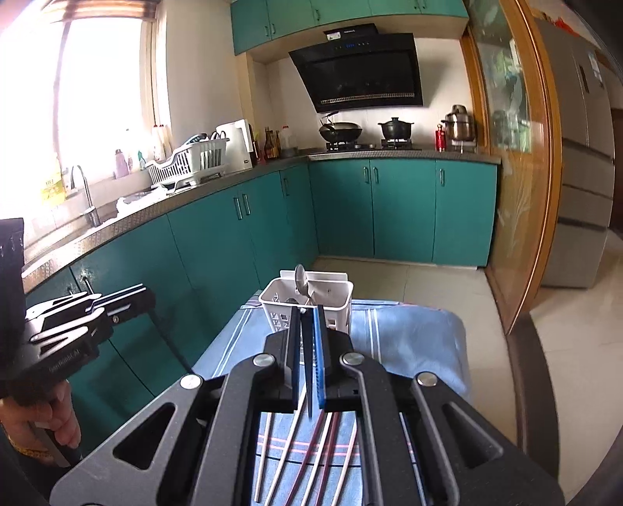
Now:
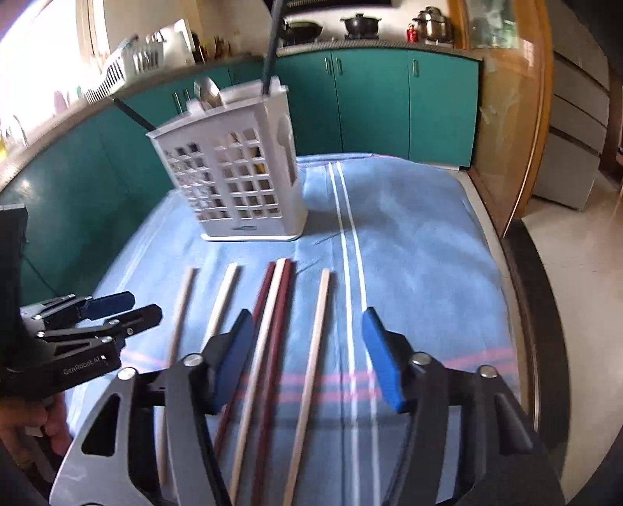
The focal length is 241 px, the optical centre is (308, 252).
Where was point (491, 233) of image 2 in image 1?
[498, 332]
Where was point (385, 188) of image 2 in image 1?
[404, 336]
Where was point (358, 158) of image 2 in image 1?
[388, 305]
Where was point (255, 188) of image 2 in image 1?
hidden
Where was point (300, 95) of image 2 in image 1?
[340, 198]
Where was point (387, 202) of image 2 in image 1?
[404, 348]
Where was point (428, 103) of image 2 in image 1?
[452, 210]
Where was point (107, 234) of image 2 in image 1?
[171, 316]
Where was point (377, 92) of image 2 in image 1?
[408, 201]
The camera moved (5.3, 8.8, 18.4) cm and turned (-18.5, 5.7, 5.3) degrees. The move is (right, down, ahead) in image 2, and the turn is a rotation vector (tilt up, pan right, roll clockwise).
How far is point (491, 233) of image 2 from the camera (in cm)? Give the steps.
Same point in image 1: (498, 332)
Lens distortion: too large to triangulate
Depth ≈ 87.2 cm
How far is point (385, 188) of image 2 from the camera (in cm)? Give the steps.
Same point in image 1: (404, 336)
Lens distortion: too large to triangulate
Depth ≈ 30.5 cm
